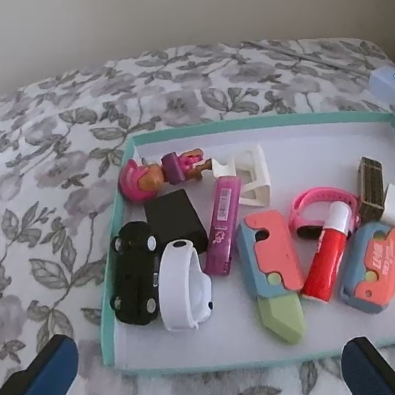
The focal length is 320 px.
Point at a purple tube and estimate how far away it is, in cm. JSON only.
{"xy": [223, 224], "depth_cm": 23.9}
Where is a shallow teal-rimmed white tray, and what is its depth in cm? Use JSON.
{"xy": [354, 329], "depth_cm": 20.5}
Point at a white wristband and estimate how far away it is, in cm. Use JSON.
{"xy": [186, 288], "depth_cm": 19.5}
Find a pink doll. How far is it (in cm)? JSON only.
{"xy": [145, 181], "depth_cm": 25.8}
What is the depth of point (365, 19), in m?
0.423
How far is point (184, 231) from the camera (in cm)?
23.4
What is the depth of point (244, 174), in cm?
25.8
